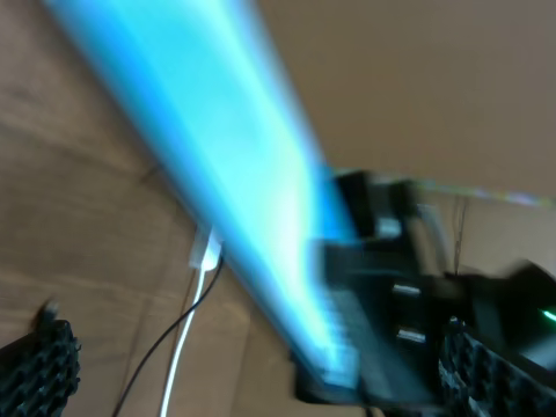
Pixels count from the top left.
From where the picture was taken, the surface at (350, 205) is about 23.1 centimetres away.
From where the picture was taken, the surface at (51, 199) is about 28.5 centimetres away.
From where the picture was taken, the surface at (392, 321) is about 16.5 centimetres away.
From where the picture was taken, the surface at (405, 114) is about 68.6 centimetres away.
